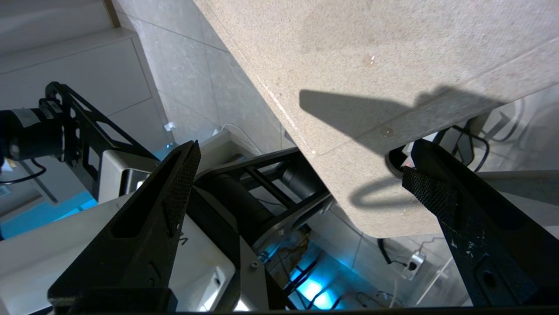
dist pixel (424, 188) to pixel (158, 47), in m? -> 2.34
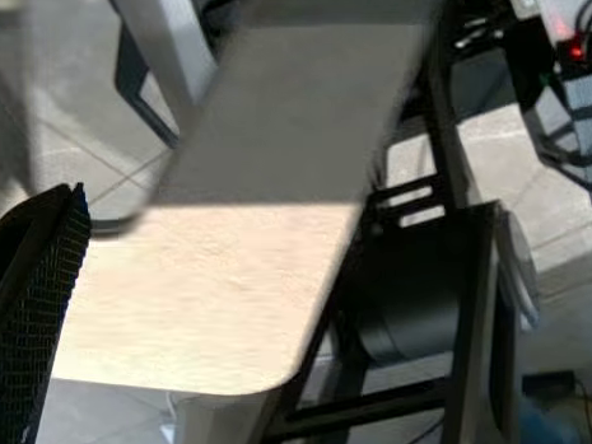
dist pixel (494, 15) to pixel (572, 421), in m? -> 1.19
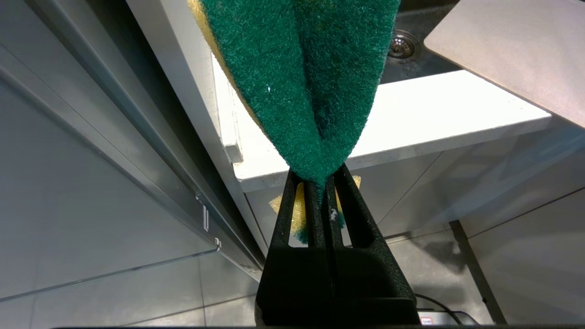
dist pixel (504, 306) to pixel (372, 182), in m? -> 0.82
